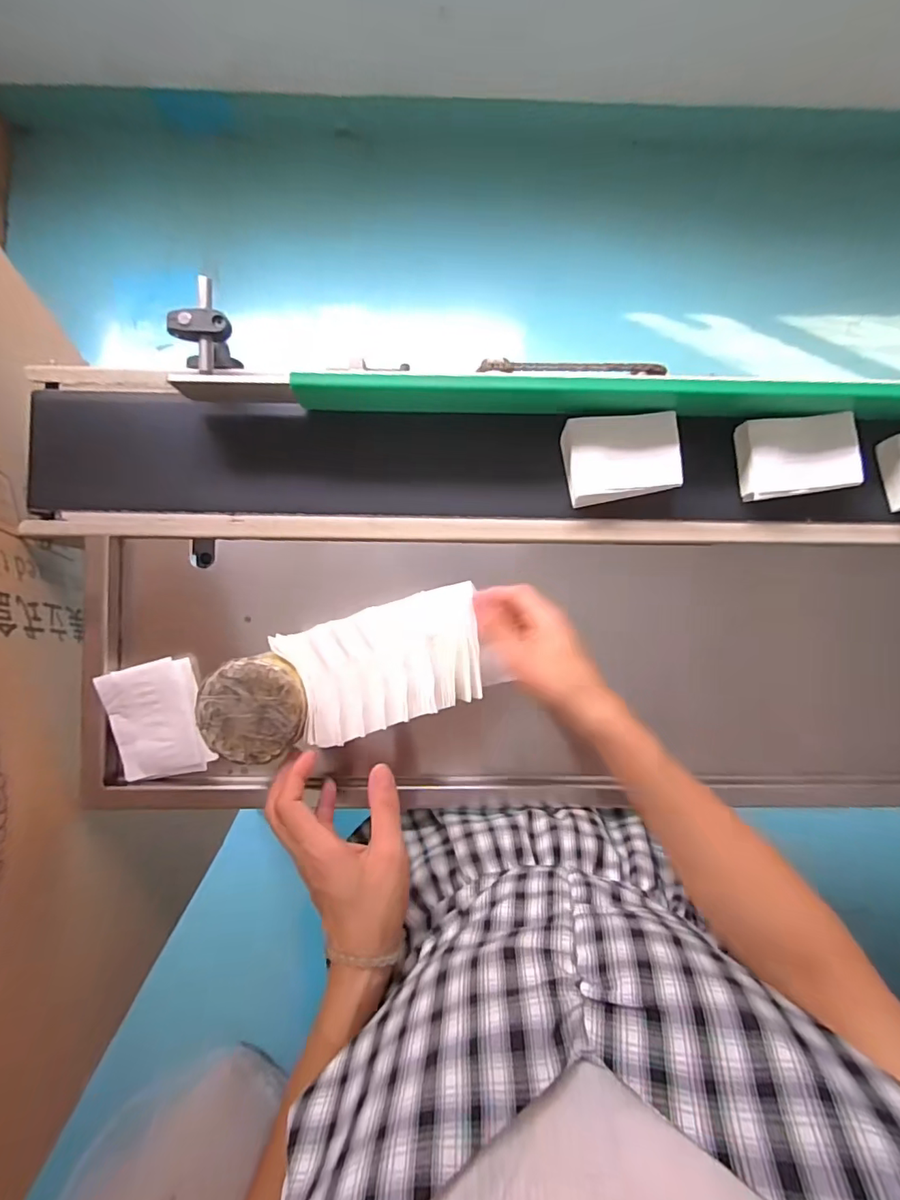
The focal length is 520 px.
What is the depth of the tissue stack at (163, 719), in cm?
47.4
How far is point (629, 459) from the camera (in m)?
0.485
